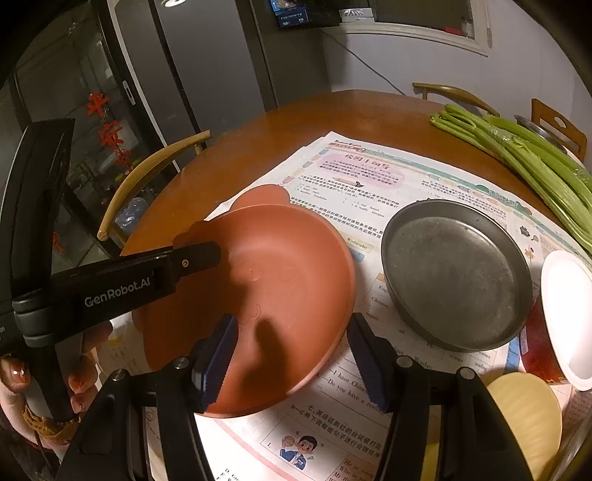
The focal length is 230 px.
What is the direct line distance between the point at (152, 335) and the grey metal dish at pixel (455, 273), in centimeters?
They're about 22.8 centimeters apart.
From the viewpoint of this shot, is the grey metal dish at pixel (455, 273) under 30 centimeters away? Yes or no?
yes
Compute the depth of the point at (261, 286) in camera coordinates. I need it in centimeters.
About 14.7 centimeters from the camera.
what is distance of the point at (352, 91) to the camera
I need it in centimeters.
Depth: 51.8 centimeters.
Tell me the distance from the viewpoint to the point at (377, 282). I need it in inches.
Roughly 6.2 inches.
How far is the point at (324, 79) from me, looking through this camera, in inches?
Its depth is about 39.3 inches.
